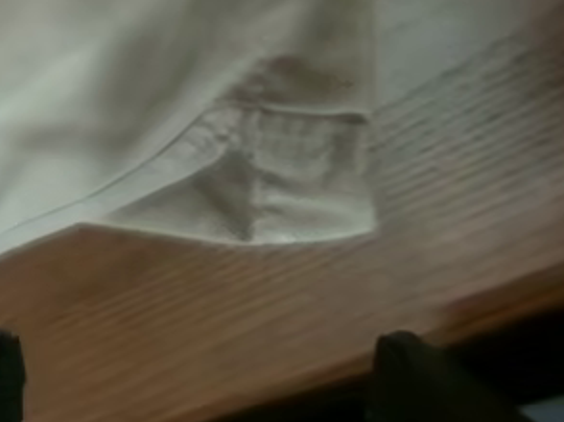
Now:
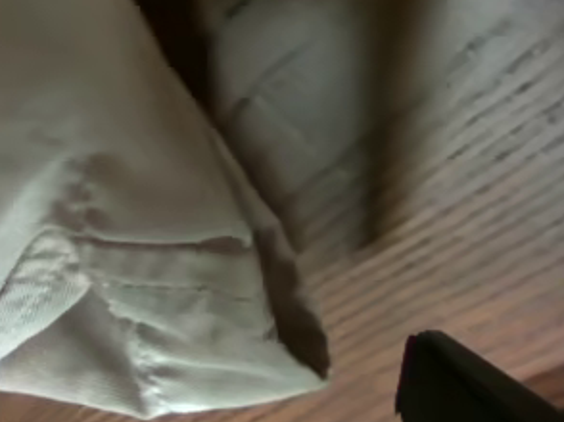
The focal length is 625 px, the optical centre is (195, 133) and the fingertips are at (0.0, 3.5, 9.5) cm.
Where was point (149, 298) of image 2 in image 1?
[291, 149]
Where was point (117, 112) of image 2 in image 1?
[309, 25]
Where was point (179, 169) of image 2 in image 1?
[342, 65]
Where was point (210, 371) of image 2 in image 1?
[306, 210]
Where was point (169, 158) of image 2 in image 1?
[338, 57]
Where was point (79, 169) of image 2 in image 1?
[265, 64]
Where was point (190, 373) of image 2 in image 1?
[290, 212]
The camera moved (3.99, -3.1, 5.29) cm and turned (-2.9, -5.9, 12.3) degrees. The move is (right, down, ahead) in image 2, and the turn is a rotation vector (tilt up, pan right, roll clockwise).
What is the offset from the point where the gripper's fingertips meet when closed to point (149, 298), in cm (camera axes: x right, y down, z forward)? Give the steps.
Match in image 1: (291, 149)
Lens distortion: small
Without the rotation = (291, 149) rotated by (2.9, 5.9, -12.3) degrees = (356, 89)
Parallax in y = 89 − 298 = -209 px
Pixels from centre = 89 − 133 = -44 px
Depth = (focal length × move down − pixels from centre × move ahead) ÷ parallax = (625 × (-3.1) − (-44) × 5.29) ÷ (-209) = (-1937.5 − (-232.76)) ÷ (-209) = -1704.74 ÷ (-209) = 8.2 cm
Right of the camera = (x − centre x) × depth ÷ focal length = (149 − 195) × 8.2 ÷ 625 = -0.6 cm
Down from the camera = (y − centre y) × depth ÷ focal length = (298 − 133) × 8.2 ÷ 625 = 2.2 cm
Offset = (right, down, depth) − fingertips = (-0.6, 2.2, 8.2) − (0.0, 3.5, 9.5) = (-0.6, -1.3, -1.3) cm
Would closing now pinch that exact spot? maybe
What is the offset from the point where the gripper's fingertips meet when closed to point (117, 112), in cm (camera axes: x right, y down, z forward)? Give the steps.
Match in image 1: (309, 25)
Lens distortion: small
Without the rotation = (309, 25) rotated by (2.9, 5.9, -12.3) degrees = (348, -40)
Parallax in x = 348 − 117 = 231 px
Pixels from centre = 348 − 195 = 153 px
Depth = (focal length × move right − pixels from centre × move ahead) ÷ parallax = (625 × 3.99 − 153 × 5.29) ÷ 231 = (2493.75 − 809.37) ÷ 231 = 1684.38 ÷ 231 = 7.3 cm
Right of the camera = (x − centre x) × depth ÷ focal length = (117 − 195) × 7.3 ÷ 625 = -0.9 cm
Down from the camera = (y − centre y) × depth ÷ focal length = (112 − 133) × 7.3 ÷ 625 = -0.2 cm
Offset = (right, down, depth) − fingertips = (-0.9, -0.2, 7.3) − (0.0, 3.5, 9.5) = (-0.9, -3.7, -2.2) cm
Would closing now pinch that exact spot? no
